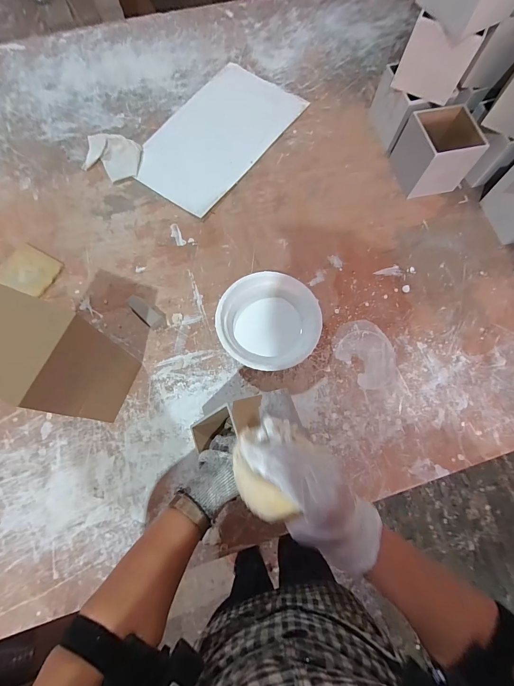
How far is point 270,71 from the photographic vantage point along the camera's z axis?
768 millimetres

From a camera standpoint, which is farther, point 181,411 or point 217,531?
point 181,411

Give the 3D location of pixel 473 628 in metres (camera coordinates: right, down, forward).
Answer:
(0.186, 0.246, 0.265)

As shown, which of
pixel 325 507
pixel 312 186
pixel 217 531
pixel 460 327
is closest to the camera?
pixel 325 507

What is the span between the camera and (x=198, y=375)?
0.537 meters

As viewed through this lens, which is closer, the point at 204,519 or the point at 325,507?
the point at 325,507

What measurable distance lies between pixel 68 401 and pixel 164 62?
856 millimetres

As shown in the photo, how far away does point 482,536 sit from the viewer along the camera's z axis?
1.061 metres

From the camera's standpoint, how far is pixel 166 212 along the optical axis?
2.092 ft

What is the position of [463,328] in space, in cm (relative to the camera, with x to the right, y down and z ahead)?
(38.3, -2.8, 57.2)

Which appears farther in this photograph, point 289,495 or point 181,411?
point 181,411

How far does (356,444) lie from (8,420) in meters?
0.574

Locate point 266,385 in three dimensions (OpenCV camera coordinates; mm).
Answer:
(17, 74, 532)

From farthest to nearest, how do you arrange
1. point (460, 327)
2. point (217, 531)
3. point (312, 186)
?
point (312, 186) > point (460, 327) > point (217, 531)

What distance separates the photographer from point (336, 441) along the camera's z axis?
1.667ft

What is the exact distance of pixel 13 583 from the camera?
440 mm

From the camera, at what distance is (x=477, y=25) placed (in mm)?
501

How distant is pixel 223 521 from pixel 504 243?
0.757 metres

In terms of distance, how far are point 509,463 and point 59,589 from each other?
1.381 m

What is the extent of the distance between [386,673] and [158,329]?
538mm

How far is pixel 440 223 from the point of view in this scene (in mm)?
653

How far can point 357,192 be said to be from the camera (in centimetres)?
66.3

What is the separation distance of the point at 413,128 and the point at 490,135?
0.144 m
